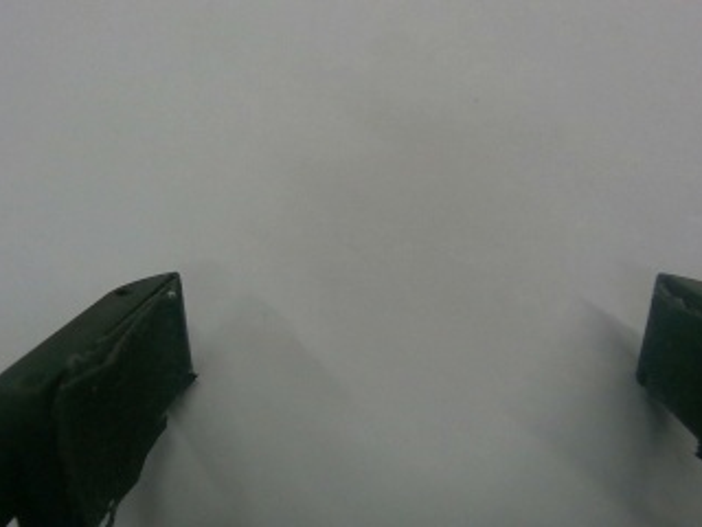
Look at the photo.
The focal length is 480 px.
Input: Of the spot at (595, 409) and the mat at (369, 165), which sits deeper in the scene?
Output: The mat at (369, 165)
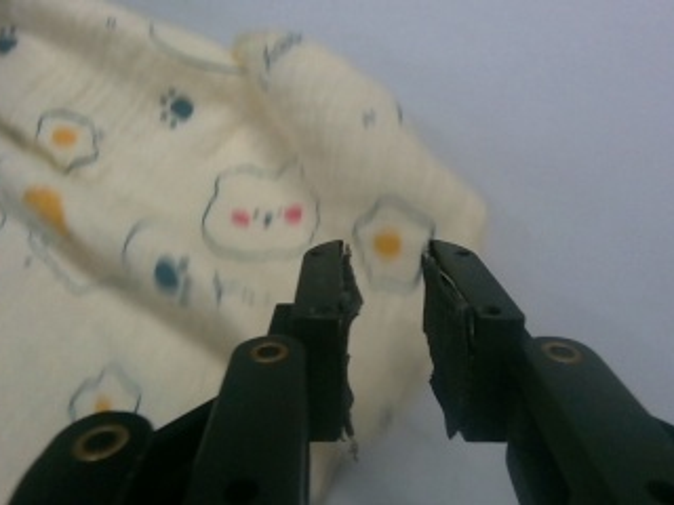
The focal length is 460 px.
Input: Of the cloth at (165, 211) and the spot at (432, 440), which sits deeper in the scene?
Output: The cloth at (165, 211)
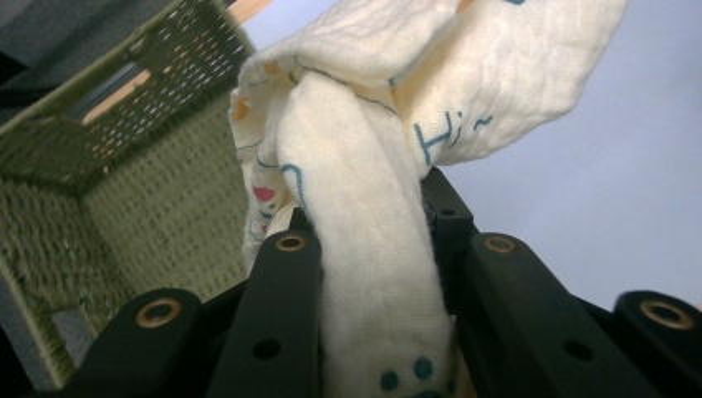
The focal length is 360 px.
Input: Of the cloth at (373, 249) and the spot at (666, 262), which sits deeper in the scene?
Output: The spot at (666, 262)
